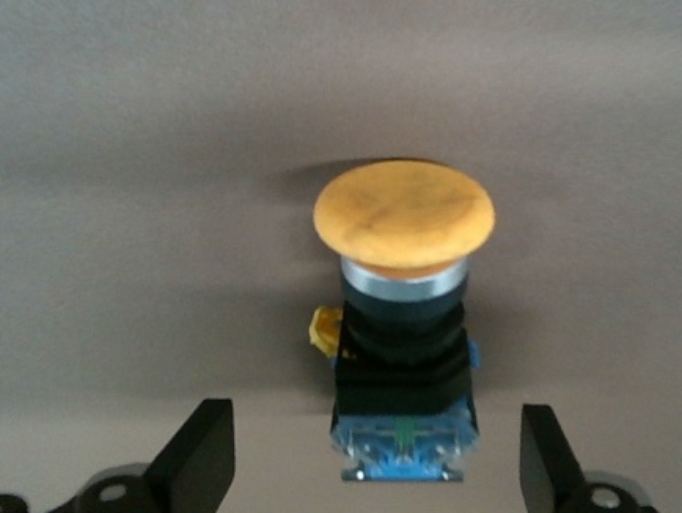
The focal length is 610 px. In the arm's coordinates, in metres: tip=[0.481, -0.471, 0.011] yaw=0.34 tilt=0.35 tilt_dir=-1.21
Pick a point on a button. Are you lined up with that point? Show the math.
Button: pixel (403, 323)
Where the gripper would land: (376, 448)
Offset right in the picture: about 0.009 m
Offset up in the picture: about 0.051 m
Picture right, in the arm's axes = (cos(yaw), sin(yaw)) = (cos(0.34), sin(0.34)) = (0.943, 0.333)
Picture up, in the arm's axes = (-sin(yaw), cos(yaw)) = (-0.333, 0.943)
Move = offset right * picture right + offset up * picture up = 0.009 * (0.943, 0.333) + 0.051 * (-0.333, 0.943) = (-0.008, 0.051) m
New position = tip + move = (0.481, -0.471) + (-0.008, 0.051) = (0.473, -0.420) m
Distance to move = sqrt((-0.008)^2 + 0.051^2) = 0.052 m
Lined up (within 0.02 m)? 0.052 >= 0.02, so no
